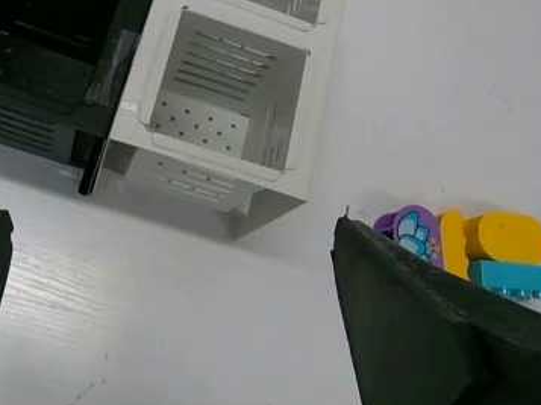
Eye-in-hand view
> If you pull the black container seen at [21, 35] toward the centre of the photo, on which side of it are you, right or left? Answer in JSON.
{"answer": "right"}
> Suppose the lens faces south horizontally: is the black container seen at [21, 35] more to the east or west of the image centre? Answer in JSON.
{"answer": "east"}
